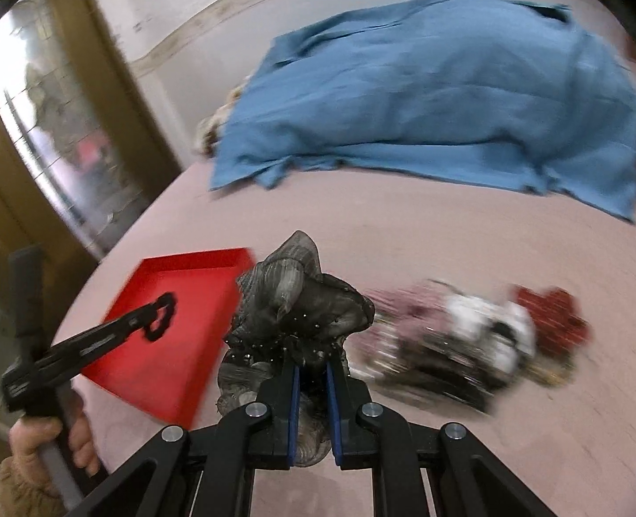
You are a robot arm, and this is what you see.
Next: depth of the point at [381, 346] minus depth of the point at [240, 422]. No need to be exact. Say it as you would aloud.
One hundred fifty millimetres
The point at [114, 302] from the point at [334, 156], distance? No need to be exact. Say it as you would aloud.
Four hundred ninety millimetres
Who's farther from the camera here, the point at [338, 351] or the point at [346, 248]?
The point at [346, 248]
Between the point at [240, 422] and the point at [338, 351], what's the distance? No need to be exact. Say it as you would aloud.
Fifty-six millimetres
Which is nearer to us in this shot, the point at [334, 156] or the point at [238, 420]?
The point at [238, 420]
What's the camera's distance to the point at [114, 302]? No need to be exact. Say it as you would aloud.
Three hundred forty-five millimetres
How far do you reckon the point at [346, 248] is from the point at [238, 420]? No need to be exact. Say it as you would aloud.
Two hundred ninety-two millimetres
